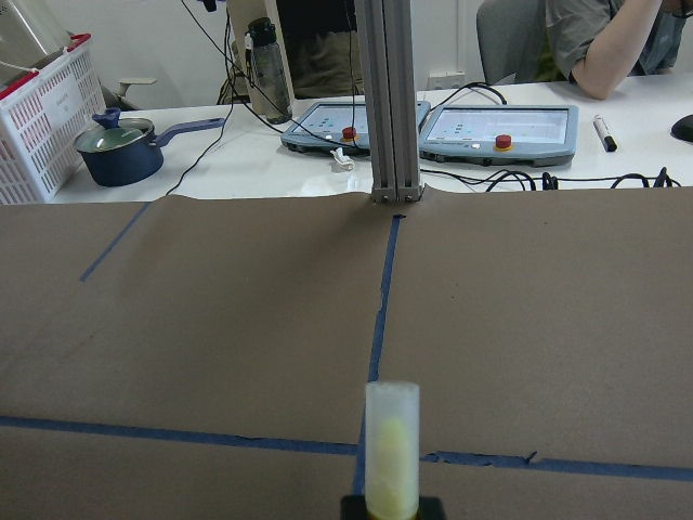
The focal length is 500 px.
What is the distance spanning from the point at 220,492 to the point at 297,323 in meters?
0.188

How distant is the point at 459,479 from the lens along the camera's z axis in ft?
1.247

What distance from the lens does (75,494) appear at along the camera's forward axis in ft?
1.345

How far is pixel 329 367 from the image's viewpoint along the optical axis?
483 millimetres

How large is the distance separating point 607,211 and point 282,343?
431 mm

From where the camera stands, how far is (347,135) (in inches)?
41.24

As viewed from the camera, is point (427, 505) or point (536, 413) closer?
point (427, 505)

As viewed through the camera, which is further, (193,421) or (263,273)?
(263,273)

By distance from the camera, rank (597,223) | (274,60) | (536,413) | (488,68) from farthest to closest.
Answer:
(488,68)
(274,60)
(597,223)
(536,413)

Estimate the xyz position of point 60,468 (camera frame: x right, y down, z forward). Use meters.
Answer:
(-0.249, 0.182, 0.432)

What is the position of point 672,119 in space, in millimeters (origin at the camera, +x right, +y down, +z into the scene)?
(657, -280, 1008)

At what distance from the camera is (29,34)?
1111 millimetres

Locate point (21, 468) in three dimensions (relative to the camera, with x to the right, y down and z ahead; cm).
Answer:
(-28.6, 18.4, 43.6)

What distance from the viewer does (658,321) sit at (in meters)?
0.476

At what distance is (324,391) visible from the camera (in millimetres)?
461

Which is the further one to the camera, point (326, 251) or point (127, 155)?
point (127, 155)

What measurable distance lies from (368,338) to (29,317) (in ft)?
1.373

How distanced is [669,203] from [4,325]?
82.5 centimetres

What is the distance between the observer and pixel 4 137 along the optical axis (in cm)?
94.9

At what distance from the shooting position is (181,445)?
1.427ft

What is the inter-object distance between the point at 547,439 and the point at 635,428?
0.227 ft

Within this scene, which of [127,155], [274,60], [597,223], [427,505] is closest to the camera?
[427,505]

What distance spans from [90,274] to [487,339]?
20.04 inches
